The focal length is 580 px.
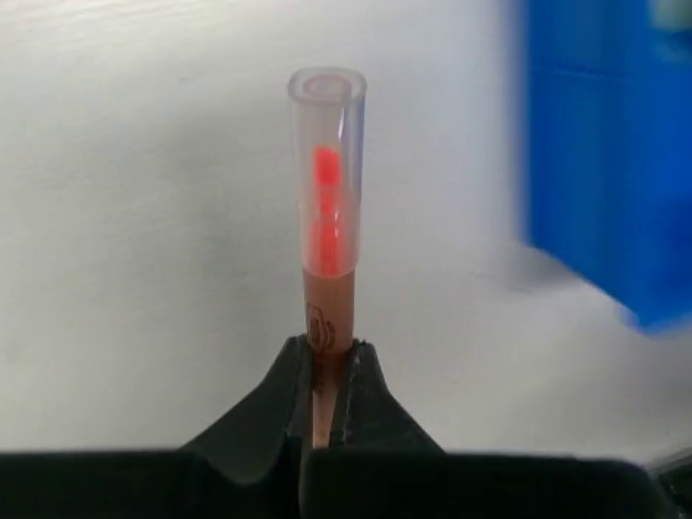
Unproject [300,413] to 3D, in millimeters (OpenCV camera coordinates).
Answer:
(-8, 26, 95)

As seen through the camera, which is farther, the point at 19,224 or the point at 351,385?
the point at 19,224

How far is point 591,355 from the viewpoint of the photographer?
1.049 ft

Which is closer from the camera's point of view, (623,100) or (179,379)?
(623,100)

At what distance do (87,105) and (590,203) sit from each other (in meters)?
0.19

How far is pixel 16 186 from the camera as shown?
0.22 metres

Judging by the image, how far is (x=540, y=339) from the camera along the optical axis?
0.31m

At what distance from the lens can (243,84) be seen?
0.23 m

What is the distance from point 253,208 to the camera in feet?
0.80

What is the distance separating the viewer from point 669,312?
0.21 m

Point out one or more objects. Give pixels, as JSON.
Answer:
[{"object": "thin tan stick", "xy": [329, 310]}, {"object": "blue bin", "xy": [659, 196]}]

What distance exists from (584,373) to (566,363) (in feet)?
0.05

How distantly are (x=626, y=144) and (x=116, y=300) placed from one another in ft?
0.68

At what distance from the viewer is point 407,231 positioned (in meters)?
0.27

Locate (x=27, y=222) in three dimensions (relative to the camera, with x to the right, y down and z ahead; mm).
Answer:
(-124, -14, 225)

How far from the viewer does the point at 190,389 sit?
26.9cm

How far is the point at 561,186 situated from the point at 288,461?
0.20 m

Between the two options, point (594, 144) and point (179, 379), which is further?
point (179, 379)
